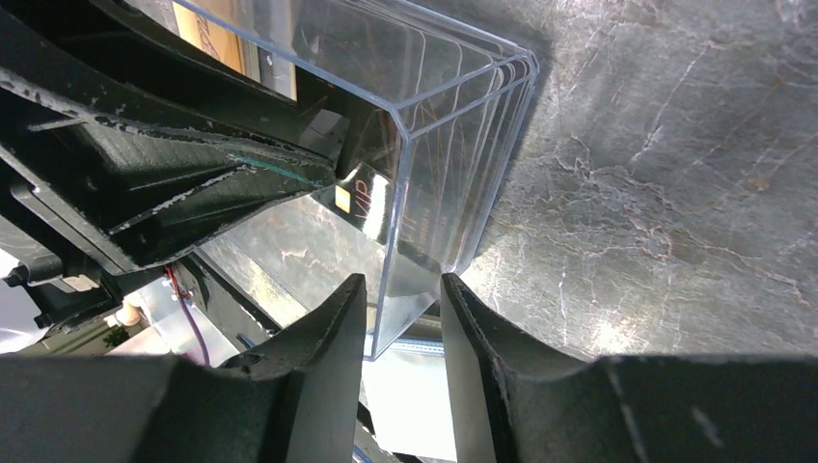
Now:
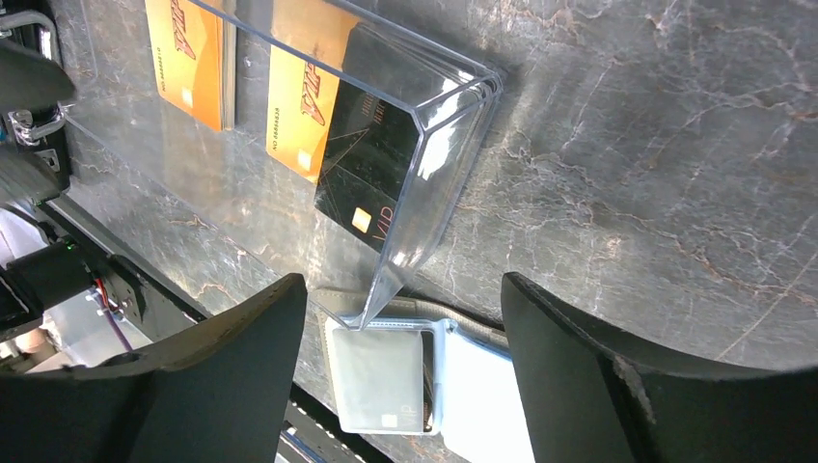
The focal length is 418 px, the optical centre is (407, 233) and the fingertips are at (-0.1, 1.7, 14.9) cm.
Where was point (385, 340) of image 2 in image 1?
[419, 364]
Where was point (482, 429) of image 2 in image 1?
out of view
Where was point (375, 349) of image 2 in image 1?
[411, 372]
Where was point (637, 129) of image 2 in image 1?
[741, 138]
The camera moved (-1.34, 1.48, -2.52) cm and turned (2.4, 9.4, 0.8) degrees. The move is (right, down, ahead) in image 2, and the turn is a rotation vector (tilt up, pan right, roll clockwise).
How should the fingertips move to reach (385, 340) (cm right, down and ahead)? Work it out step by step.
Match in image 1: (419, 364)
Lens distortion: small
Corrected for the turn = (419, 364) rotated by (-2.4, -9.4, -0.8) degrees = (352, 385)
Shift in y = 385 - 340 = 45 px
Pixels from centre = 385 - 233 = 152 px
Depth = (focal length · move down - pixels from centre · move ahead) / shift = (418 · 1.48 - 152 · (-2.52)) / 45 = (618.64 - (-383.04)) / 45 = 1001.68 / 45 = 22.3 cm
Right of the camera = (x - centre x) · depth / focal length = (385 - 407) · 22.3 / 418 = -1.2 cm
Down from the camera = (y - centre y) · depth / focal length = (340 - 233) · 22.3 / 418 = 5.7 cm
From the fingertips = (right, down, depth) - fingertips = (-1.2, 5.7, 22.3) - (-0.1, 1.7, 14.9) = (-1.1, 4.0, 7.4) cm
Between the fingers? no
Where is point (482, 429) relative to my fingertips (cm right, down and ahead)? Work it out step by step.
Match in image 1: out of view, so can't triangulate
Depth by eye ≈ 22.7 cm
Right of the camera ≈ 4.1 cm
Down from the camera ≈ 10.8 cm
From the fingertips = (right, down, depth) - fingertips = (4.1, 10.8, 22.7) - (-0.1, 1.7, 14.9) = (4.2, 9.1, 7.8) cm
Between the fingers? no
